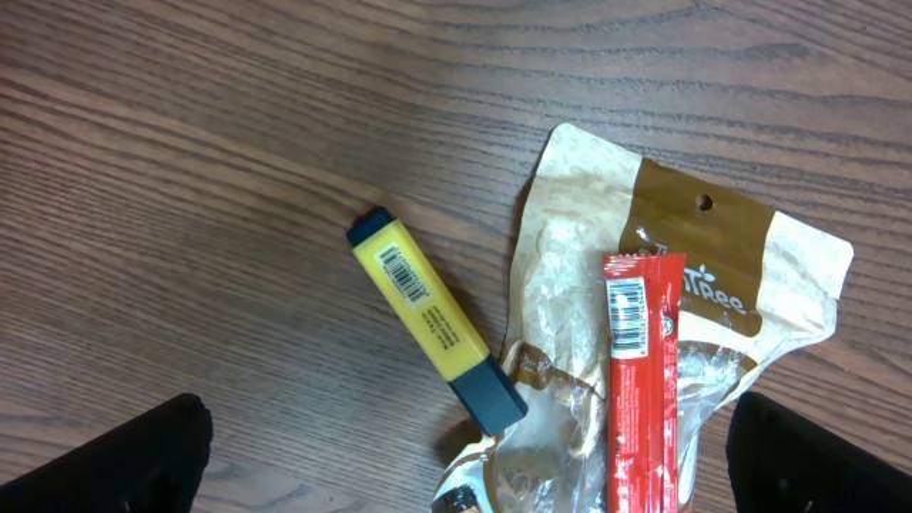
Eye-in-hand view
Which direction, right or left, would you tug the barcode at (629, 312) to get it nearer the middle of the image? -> Left
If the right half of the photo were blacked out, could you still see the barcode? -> No
